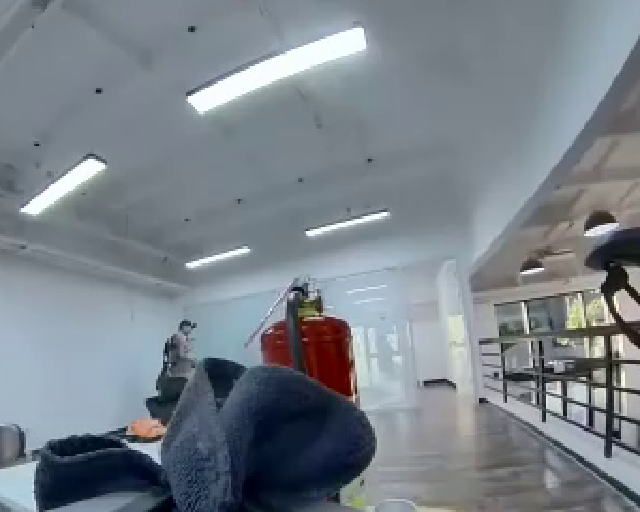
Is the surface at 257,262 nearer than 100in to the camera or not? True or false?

false

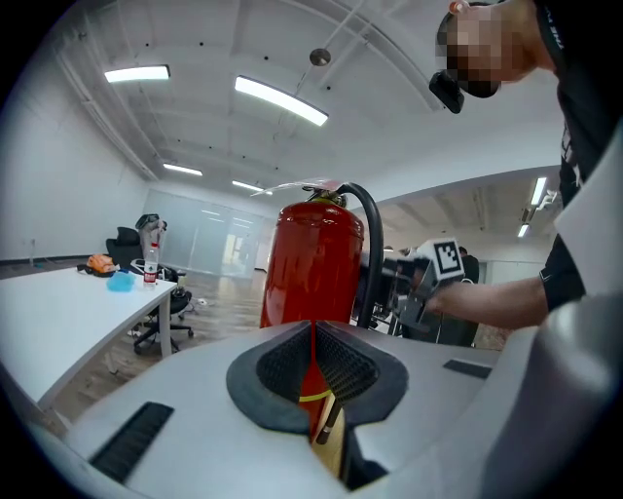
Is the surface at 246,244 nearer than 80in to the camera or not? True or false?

false

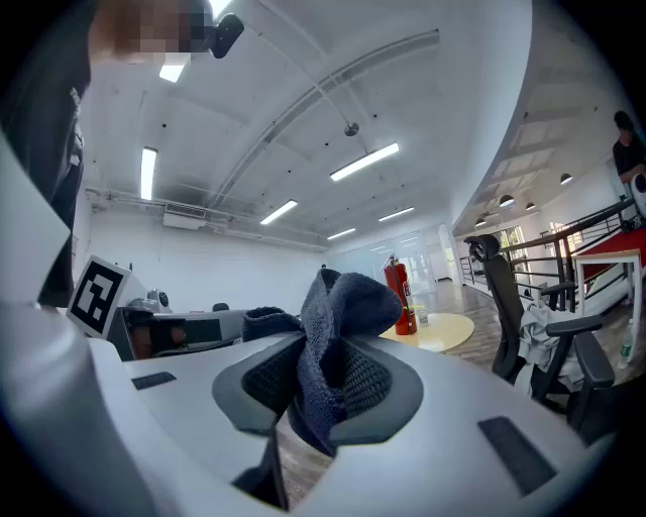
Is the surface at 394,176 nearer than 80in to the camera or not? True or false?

false

